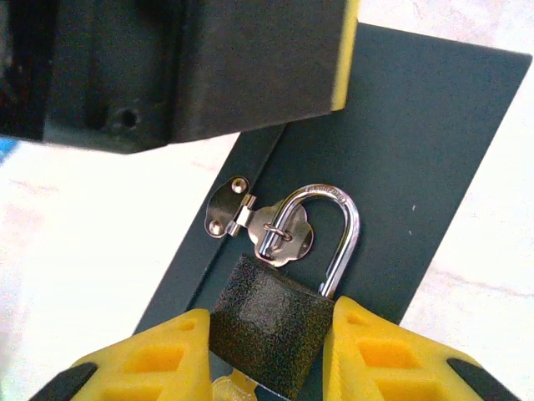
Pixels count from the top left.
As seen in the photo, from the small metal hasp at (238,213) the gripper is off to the right.
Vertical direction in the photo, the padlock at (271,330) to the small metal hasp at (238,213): up.
